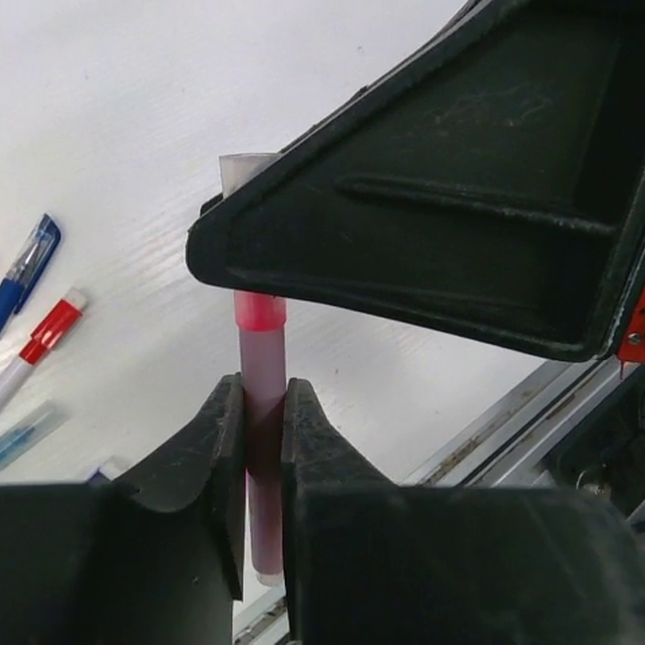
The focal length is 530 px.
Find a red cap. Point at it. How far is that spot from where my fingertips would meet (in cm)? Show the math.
Where the fingertips would meet: at (269, 387), depth ≈ 14.9 cm
Red cap: at (66, 312), depth ≈ 25.1 cm
Forward = object depth − fingertip depth = 25.1 − 14.9 = 10.2 cm
Right of the fingertips ≈ -10.1 cm
Down from the fingertips ≈ -2.5 cm
Total distance = √(forward² + right² + down²) = √(10.2² + (-10.1)² + (-2.5)²) = 14.6 cm
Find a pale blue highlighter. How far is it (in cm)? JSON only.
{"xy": [46, 417], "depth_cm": 25.2}
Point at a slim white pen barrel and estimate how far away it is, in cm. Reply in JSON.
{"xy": [0, 393], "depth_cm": 24.4}
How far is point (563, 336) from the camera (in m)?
0.094
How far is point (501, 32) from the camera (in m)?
0.085
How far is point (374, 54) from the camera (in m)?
0.332
